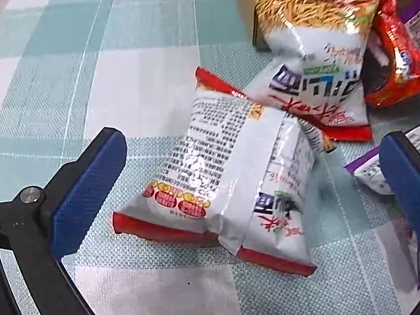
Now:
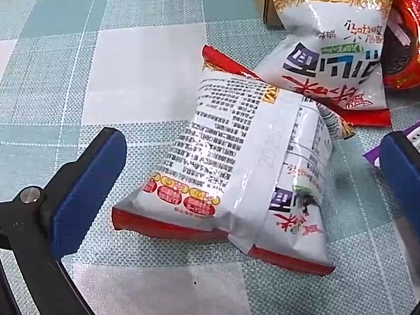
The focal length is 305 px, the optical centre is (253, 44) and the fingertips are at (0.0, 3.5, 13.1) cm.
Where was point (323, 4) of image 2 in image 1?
[305, 29]
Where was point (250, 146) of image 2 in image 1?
[237, 156]
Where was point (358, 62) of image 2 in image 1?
[338, 82]
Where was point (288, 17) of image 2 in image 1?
[274, 41]
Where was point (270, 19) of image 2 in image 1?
[258, 42]
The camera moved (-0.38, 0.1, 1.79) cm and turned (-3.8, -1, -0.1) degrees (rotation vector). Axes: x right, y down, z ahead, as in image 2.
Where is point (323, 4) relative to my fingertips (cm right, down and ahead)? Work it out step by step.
Same point in image 1: (305, 29)
Lens distortion: too large to triangulate
Depth ≈ 18.2 cm
Right of the camera ≈ 4.3 cm
Down from the camera ≈ -2.5 cm
Offset = (right, down, depth) - fingertips = (4.3, -2.5, 18.2) - (0.0, 3.5, 13.1) = (4.3, -6.0, 5.1) cm
If I closed now, would that point be between the fingertips? no
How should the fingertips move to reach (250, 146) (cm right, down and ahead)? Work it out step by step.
Same point in image 1: (237, 156)
Lens distortion: too large to triangulate
Depth ≈ 13.3 cm
Right of the camera ≈ -0.2 cm
Down from the camera ≈ 4.6 cm
Offset = (right, down, depth) - fingertips = (-0.2, 4.6, 13.3) - (0.0, 3.5, 13.1) = (-0.2, 1.1, 0.2) cm
If I closed now, would that point be between the fingertips? maybe
